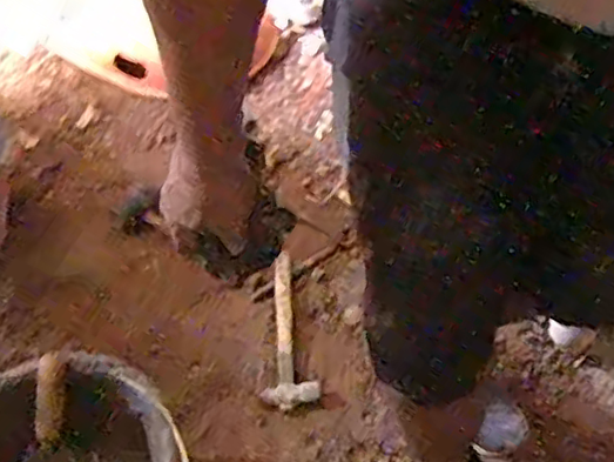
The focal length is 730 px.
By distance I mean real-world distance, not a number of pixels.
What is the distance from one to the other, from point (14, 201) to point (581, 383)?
3.460 ft

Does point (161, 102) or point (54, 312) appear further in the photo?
point (161, 102)

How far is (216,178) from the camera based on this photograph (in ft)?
4.627

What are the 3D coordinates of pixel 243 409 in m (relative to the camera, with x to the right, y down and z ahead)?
(-0.096, 0.270, 1.089)

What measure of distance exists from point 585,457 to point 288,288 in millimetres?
601

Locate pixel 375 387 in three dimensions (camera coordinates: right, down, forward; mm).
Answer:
(106, 243, 1124)

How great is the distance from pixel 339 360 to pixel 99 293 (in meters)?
0.436

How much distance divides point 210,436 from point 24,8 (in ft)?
3.822

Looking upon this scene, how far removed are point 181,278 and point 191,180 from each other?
0.222m

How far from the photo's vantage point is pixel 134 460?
1038 mm

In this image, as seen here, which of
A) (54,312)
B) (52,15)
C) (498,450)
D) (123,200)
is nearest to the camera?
(498,450)

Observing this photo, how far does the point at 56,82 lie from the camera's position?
1.483 metres

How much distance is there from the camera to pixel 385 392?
1.124 meters

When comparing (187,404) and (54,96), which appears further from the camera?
(54,96)

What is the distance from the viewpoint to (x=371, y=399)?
111.3 centimetres

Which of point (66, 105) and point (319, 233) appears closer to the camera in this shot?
point (319, 233)

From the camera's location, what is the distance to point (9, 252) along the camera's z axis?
1.258 meters

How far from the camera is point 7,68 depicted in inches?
59.49

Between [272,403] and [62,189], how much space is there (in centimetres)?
58.8

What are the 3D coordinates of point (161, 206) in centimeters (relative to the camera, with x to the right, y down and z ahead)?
(-27.5, -4.6, 137.1)

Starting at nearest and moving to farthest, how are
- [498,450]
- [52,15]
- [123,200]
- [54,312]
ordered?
[498,450] < [54,312] < [123,200] < [52,15]

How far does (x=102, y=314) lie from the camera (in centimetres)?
122.7

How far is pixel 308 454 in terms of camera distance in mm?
1055
